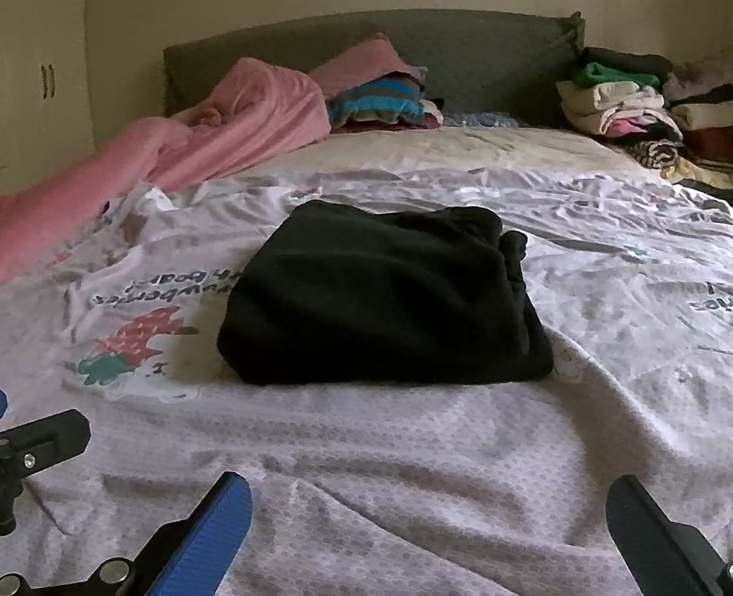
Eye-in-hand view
Q: Which is at a greater distance from the camera, the spot at pixel 239,66 or the grey headboard at pixel 433,51?
A: the grey headboard at pixel 433,51
Q: Which is at a greater distance from the camera, the spot at pixel 631,436 or the spot at pixel 266,81?
A: the spot at pixel 266,81
Q: Which is at a greater distance from the camera, the spot at pixel 684,586 or the spot at pixel 683,308?
A: the spot at pixel 683,308
Q: Which is at a greater distance from the camera, the spot at pixel 467,394 or the spot at pixel 522,91?
A: the spot at pixel 522,91
Q: how far is it the spot at pixel 684,586 to the spot at pixel 467,394
Use centimeters.
A: 18.8 cm
